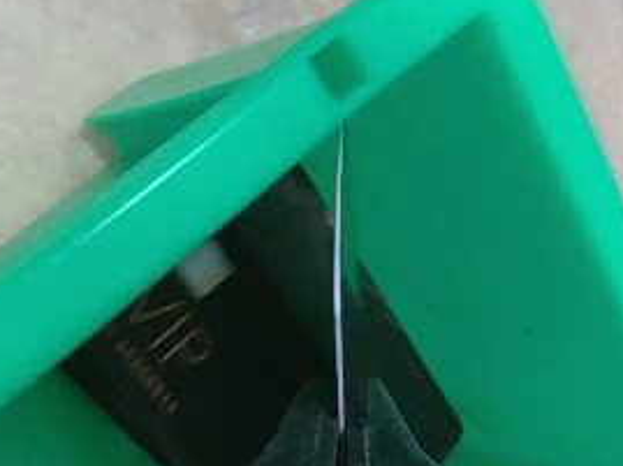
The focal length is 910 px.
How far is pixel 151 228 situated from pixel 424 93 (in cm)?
5.9

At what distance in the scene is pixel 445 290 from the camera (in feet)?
0.575

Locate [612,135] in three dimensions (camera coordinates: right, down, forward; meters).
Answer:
(0.085, -0.027, 0.255)

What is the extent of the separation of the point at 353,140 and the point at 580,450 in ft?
0.251

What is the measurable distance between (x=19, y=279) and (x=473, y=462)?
5.38 inches

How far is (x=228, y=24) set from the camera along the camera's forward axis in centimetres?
19.2

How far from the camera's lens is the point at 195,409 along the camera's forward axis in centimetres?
17.7

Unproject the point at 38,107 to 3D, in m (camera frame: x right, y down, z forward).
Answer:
(-0.050, -0.023, 0.172)

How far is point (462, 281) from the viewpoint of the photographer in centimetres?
16.9

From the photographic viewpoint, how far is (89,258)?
97 millimetres

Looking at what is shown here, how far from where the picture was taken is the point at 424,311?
7.35 inches

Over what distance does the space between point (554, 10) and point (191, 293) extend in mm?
131

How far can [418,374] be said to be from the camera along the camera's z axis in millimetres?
200

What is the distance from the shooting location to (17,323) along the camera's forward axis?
93mm

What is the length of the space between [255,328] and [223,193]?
3.22 inches

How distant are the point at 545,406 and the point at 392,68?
88 mm

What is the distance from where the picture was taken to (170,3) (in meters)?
0.186

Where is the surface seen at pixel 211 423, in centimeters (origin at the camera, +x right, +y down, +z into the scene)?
(-2.0, 3.8, 17.9)
